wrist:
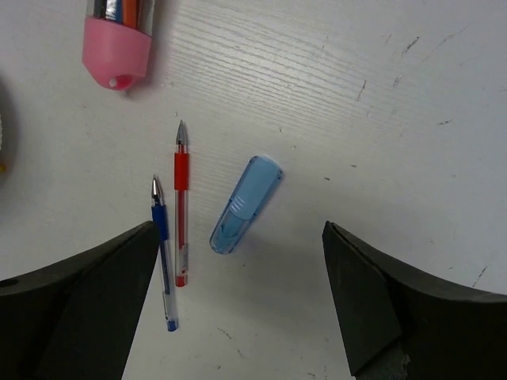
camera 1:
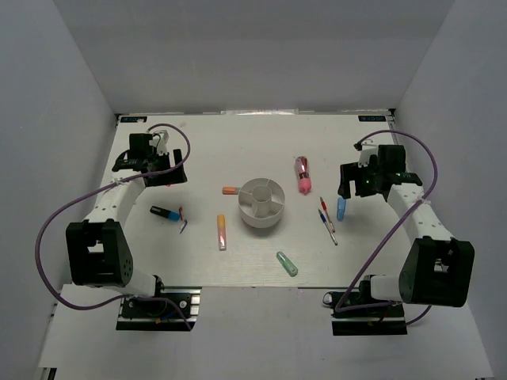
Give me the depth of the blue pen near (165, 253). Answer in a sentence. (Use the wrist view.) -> From the lens, the blue pen near (165, 253) is about 10.3 inches away.
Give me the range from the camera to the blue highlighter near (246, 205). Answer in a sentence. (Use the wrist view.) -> Relative to the camera, the blue highlighter near (246, 205) sits at a depth of 9.4 inches.
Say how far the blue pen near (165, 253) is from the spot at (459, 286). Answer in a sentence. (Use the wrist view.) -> The distance of the blue pen near (165, 253) from the spot at (459, 286) is about 8.9 inches.
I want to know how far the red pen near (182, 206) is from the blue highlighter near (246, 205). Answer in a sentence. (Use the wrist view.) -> The blue highlighter near (246, 205) lies at a distance from the red pen near (182, 206) of about 2.1 inches.
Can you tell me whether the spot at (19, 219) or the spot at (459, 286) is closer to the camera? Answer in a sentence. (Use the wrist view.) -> Of the two, the spot at (19, 219) and the spot at (459, 286), the one nearest the camera is the spot at (459, 286).
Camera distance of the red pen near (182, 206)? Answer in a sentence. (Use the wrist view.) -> The camera is separated from the red pen near (182, 206) by 10.0 inches.
